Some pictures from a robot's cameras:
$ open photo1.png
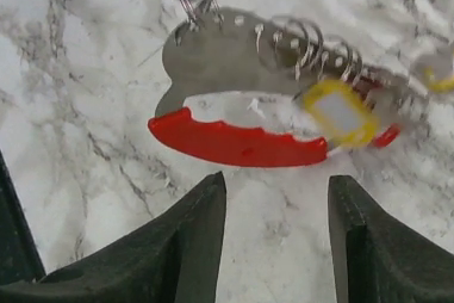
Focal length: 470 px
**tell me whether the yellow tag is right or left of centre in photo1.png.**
Right

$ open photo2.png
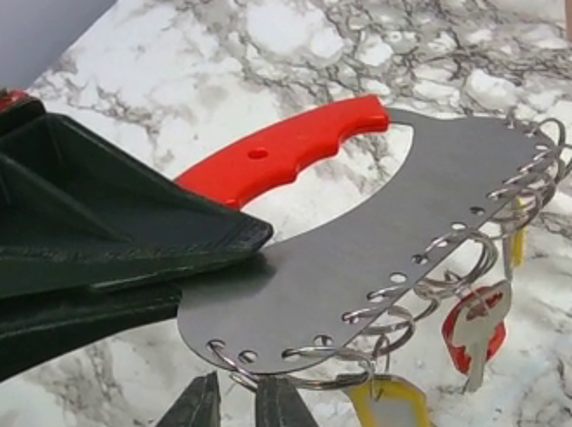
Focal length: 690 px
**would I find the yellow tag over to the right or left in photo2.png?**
Right

